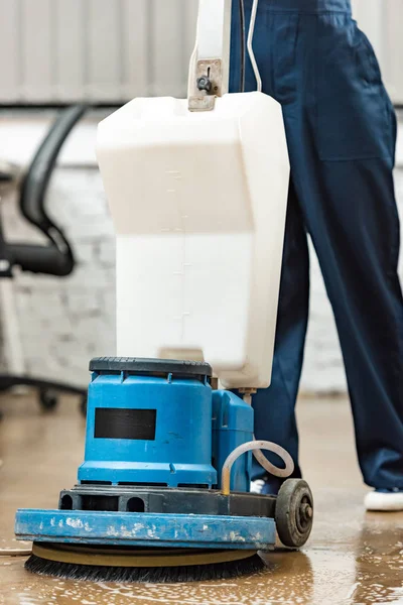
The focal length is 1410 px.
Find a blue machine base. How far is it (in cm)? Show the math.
Position in the image: (146, 528)
Edge pixels: (15, 524), (275, 534)
Size in pixels = √((275 − 15)² + (534 − 524)²) = 260 px
Actual size ≈ 41.6 cm
Depth = focal length × actual size / size in pixels = 1410 × 41.6 / 260 = 225.6 cm
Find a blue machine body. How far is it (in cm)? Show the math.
Position in the image: (154, 457)
Edge pixels: (19, 537), (249, 406)
Size in pixels = √((249 − 19)² + (537 − 406)²) = 265 px
Actual size ≈ 44.0 cm
Depth = focal length × actual size / size in pixels = 1410 × 44.0 / 265 = 234.1 cm
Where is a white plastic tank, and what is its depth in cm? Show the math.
Position in the image: (197, 231)
Edge pixels: (185, 100), (226, 386)
Size in pixels = √((226 − 185)² + (386 − 100)²) = 289 px
Actual size ≈ 50.8 cm
Depth = focal length × actual size / size in pixels = 1410 × 50.8 / 289 = 247.8 cm
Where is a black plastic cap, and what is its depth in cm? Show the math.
Position in the image: (150, 366)
Edge pixels: (90, 363), (212, 370)
Size in pixels = √((212 − 90)² + (370 − 363)²) = 122 px
Actual size ≈ 20.4 cm
Depth = focal length × actual size / size in pixels = 1410 × 20.4 / 122 = 235.8 cm
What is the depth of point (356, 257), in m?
3.125
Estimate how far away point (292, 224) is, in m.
3.114
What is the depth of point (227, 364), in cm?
247.3
